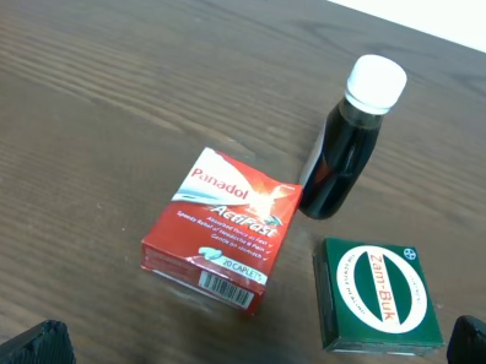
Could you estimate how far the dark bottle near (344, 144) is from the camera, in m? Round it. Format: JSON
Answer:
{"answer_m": 0.24}
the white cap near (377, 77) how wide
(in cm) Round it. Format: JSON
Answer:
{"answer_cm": 3}
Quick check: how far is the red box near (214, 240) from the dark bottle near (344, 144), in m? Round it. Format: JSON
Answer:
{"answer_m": 0.10}
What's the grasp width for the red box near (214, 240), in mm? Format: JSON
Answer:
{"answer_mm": 68}
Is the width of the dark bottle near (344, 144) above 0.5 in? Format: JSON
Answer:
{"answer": true}
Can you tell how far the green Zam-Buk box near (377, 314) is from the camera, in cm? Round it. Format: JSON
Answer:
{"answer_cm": 22}
